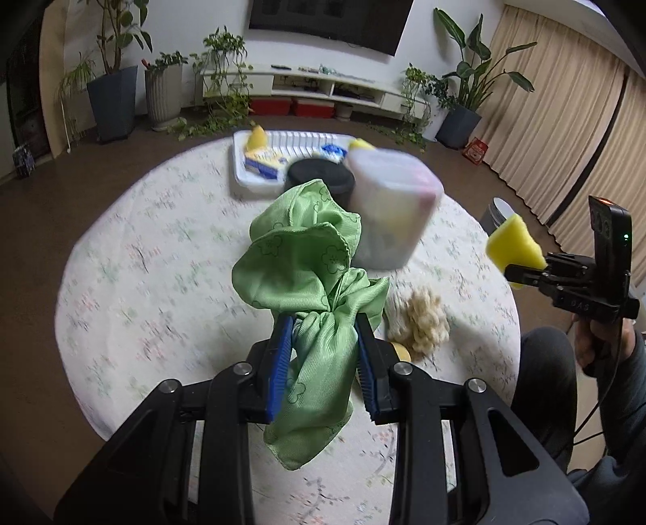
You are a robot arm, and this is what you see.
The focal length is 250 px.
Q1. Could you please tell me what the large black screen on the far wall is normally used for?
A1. It is normally used for watching shows and films.

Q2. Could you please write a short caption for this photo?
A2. A robotic gripper holds up a piece of fabric over a round table in a living room.

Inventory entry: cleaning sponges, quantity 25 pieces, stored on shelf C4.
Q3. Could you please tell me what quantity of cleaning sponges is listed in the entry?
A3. 25 pieces

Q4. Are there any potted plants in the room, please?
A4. Yes, there are several.

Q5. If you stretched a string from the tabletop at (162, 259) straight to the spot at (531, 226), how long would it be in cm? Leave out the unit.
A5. 272.5

